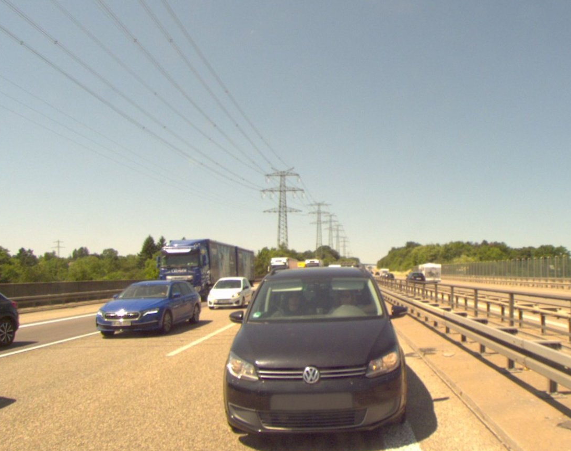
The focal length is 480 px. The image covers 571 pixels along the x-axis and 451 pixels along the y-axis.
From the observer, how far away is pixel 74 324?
18.3m

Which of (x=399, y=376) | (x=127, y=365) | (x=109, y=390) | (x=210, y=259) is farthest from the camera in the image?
(x=210, y=259)

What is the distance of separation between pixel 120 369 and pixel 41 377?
126cm

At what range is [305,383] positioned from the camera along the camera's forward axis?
3907 millimetres

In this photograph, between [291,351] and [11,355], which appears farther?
[11,355]

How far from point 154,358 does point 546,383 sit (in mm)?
7835

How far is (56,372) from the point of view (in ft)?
29.7

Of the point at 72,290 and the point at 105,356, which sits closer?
the point at 105,356

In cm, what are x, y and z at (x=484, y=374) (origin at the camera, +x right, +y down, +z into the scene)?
(302, 223, 669)

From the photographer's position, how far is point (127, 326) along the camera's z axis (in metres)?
12.3

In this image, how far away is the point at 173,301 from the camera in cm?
1389

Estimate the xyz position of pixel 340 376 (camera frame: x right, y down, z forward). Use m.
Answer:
(0.48, 1.25, 3.82)

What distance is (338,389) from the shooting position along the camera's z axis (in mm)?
3810

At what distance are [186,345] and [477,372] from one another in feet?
23.6

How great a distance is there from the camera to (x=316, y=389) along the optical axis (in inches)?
150

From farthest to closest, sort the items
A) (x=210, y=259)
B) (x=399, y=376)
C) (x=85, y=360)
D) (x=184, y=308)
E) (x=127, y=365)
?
1. (x=210, y=259)
2. (x=184, y=308)
3. (x=85, y=360)
4. (x=127, y=365)
5. (x=399, y=376)

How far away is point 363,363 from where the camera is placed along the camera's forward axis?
3.90 m

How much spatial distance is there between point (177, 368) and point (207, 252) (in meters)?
21.8

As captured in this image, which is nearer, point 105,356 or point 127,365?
point 127,365

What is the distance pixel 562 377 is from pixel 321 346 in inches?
85.7

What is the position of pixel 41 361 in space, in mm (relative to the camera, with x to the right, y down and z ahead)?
(-4964, 2842, 10200)

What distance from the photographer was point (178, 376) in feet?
26.4

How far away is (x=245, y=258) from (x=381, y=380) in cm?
3799
